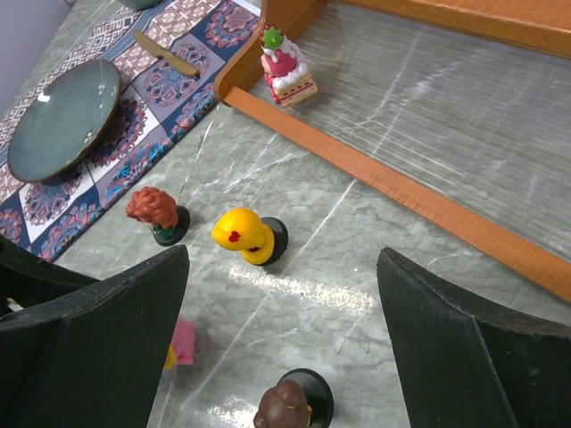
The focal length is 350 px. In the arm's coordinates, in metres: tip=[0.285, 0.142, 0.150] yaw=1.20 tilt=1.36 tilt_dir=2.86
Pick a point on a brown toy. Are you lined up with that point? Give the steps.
Brown toy: pixel (152, 207)
Spot straight below the gripper: (359, 313)
Gap right in the image ≈ -0.173 m
Gap up in the image ≈ 0.098 m
Image right, in the arm's axes = (cos(yaw), sin(yaw)) = (cos(1.20), sin(1.20)) = (0.362, 0.932)
Image up, in the arm's axes = (-sin(yaw), cos(yaw)) = (-0.932, 0.362)
Move = gap right × image right + gap up × image up = -0.173 × (0.362, 0.932) + 0.098 × (-0.932, 0.362) = (-0.154, -0.126) m
Target = tip + move = (0.285, 0.142) + (-0.154, -0.126) = (0.131, 0.016) m
Distance to move = √((-0.154)² + (-0.126)²) = 0.199 m
Lined up (within 0.02 m)? 0.199 ≥ 0.02, so no
